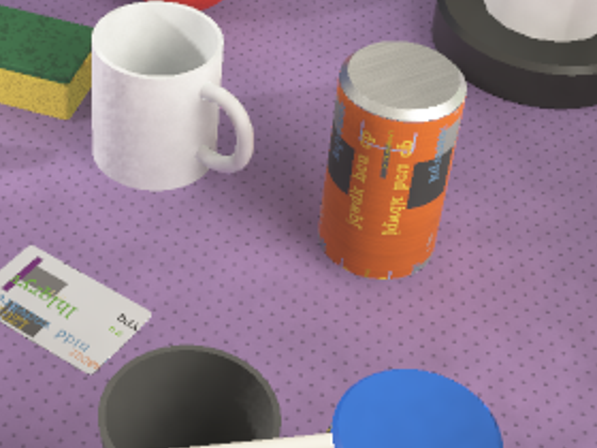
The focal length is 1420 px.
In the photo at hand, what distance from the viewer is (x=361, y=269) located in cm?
79.0

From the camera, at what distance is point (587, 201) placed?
0.864 m

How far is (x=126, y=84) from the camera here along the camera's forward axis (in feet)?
2.574

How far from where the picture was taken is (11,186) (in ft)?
2.712

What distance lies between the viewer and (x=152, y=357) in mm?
620
